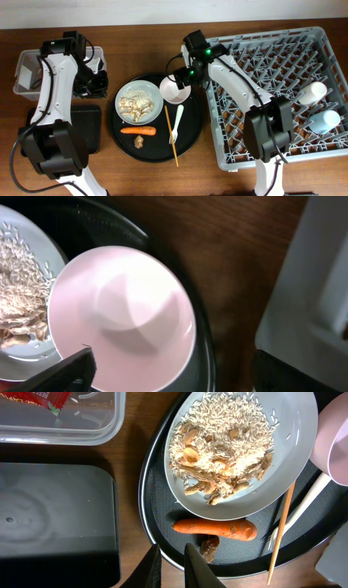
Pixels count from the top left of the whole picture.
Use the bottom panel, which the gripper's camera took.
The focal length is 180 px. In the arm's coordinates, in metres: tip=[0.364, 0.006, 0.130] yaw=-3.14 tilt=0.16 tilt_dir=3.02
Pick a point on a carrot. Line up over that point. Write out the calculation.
Carrot: at (214, 528)
Spot straight below the gripper: (155, 467)
Offset right in the picture ≈ 0.079 m
Offset up in the picture ≈ -0.090 m
Picture right, in the arm's axes = (cos(yaw), sin(yaw)) = (cos(-3.14), sin(-3.14)) = (-1.000, -0.002)
Picture up, in the arm's axes = (-sin(yaw), cos(yaw)) = (0.002, -1.000)
Move = offset right * picture right + offset up * picture up = 0.079 * (-1.000, -0.002) + (-0.090) * (0.002, -1.000) = (-0.079, 0.090) m
Goal = tip + move = (0.364, 0.006) + (-0.079, 0.090) = (0.285, 0.096) m
Distance to move = sqrt((-0.079)^2 + 0.090^2) = 0.120 m
Lined up already (within 0.02 m)? 0.120 >= 0.02, so no
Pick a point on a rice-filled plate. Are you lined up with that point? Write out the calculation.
Rice-filled plate: at (296, 456)
Spot straight below the gripper: (155, 467)
Offset right in the picture ≈ 0.182 m
Offset up in the picture ≈ 0.010 m
Picture right, in the arm's axes = (cos(yaw), sin(yaw)) = (cos(-3.14), sin(-3.14)) = (-1.000, -0.002)
Picture up, in the arm's axes = (-sin(yaw), cos(yaw)) = (0.002, -1.000)
Move = offset right * picture right + offset up * picture up = 0.182 * (-1.000, -0.002) + 0.010 * (0.002, -1.000) = (-0.182, -0.010) m
Goal = tip + move = (0.364, 0.006) + (-0.182, -0.010) = (0.182, -0.004) m
Distance to move = sqrt((-0.182)^2 + (-0.010)^2) = 0.182 m
Lined up (within 0.02 m)? 0.182 >= 0.02, so no
